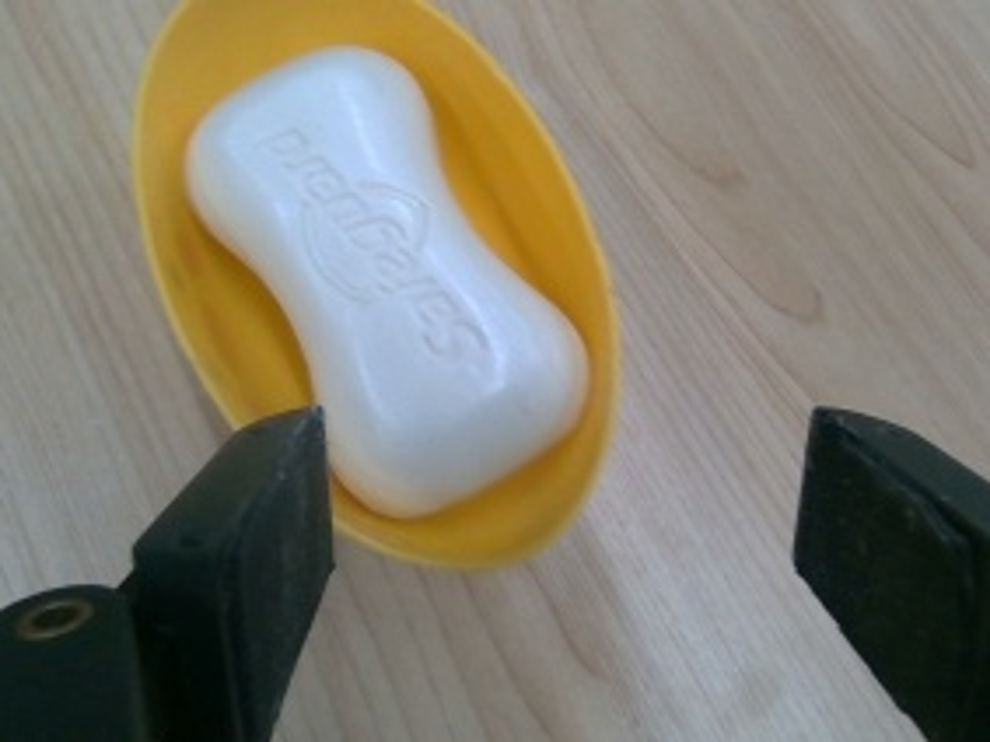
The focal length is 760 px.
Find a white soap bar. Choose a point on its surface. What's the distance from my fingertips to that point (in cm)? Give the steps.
Where the fingertips would meet: at (566, 463), depth ≈ 11.2 cm
White soap bar: at (442, 351), depth ≈ 13.0 cm
Forward = object depth - fingertip depth = 13.0 - 11.2 = 1.8 cm
Right of the fingertips ≈ -2.0 cm
Down from the fingertips ≈ -1.8 cm
Distance = √(forward² + right² + down²) = √(1.8² + (-2.0)² + (-1.8)²) = 3.2 cm
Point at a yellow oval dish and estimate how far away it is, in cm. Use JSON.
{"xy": [225, 40], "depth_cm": 15.0}
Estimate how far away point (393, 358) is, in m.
0.130
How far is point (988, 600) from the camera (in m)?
0.068
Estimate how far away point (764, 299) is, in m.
0.194
